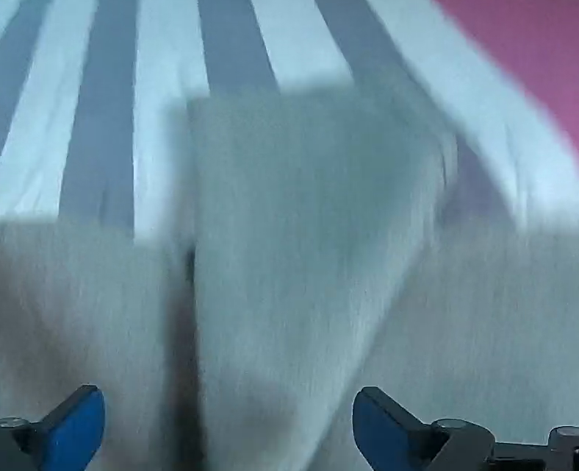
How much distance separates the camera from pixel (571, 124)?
Depth: 0.360 m.
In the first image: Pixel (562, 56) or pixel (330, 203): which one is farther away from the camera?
Pixel (562, 56), by depth.
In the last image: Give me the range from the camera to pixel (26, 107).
About 0.399 m from the camera.
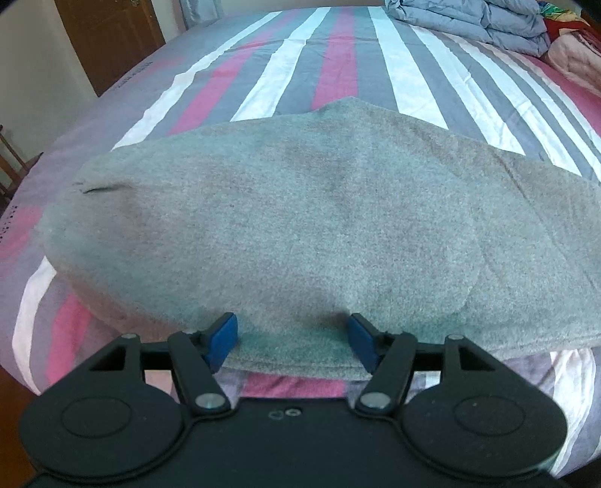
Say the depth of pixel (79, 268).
Close to 0.181 m.
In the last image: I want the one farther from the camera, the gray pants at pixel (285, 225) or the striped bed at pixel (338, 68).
Farther: the striped bed
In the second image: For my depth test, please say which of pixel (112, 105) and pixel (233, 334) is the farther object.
It's pixel (112, 105).
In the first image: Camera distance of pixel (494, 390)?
Approximately 0.234 m.
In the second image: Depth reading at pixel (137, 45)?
Its depth is about 1.278 m.
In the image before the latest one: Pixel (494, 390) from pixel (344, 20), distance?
Around 0.341 m, point to point.
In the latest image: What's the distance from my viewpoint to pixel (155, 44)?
That's 1.295 m.
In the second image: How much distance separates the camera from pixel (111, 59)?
It's 1.356 m away.
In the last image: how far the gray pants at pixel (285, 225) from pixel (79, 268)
Just about 0.173 m.
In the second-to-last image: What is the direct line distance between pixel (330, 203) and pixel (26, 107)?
Estimated: 0.264 m.
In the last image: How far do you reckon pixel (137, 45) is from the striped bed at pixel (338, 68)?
1.857 m or so.
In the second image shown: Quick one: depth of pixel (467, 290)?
Close to 0.155 m.
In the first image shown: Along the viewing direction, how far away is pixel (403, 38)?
Approximately 0.433 m.
